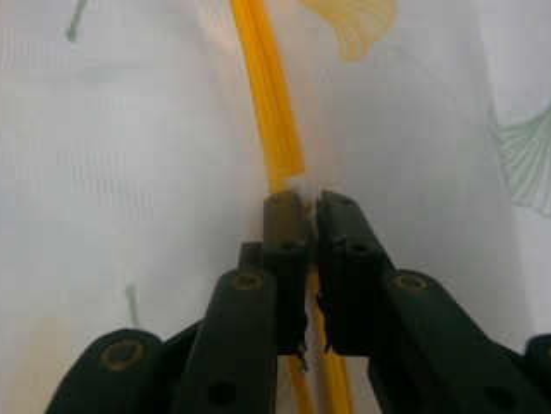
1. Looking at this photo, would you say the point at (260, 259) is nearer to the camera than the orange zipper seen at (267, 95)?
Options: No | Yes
Yes
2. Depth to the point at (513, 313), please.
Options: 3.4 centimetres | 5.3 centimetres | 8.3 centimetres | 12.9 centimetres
12.9 centimetres
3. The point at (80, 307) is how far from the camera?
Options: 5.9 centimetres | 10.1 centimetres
10.1 centimetres
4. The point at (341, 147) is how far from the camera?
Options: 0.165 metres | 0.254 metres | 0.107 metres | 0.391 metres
0.107 metres
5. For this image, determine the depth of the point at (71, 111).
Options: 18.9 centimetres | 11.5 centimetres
11.5 centimetres
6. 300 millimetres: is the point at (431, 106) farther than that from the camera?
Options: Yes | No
No
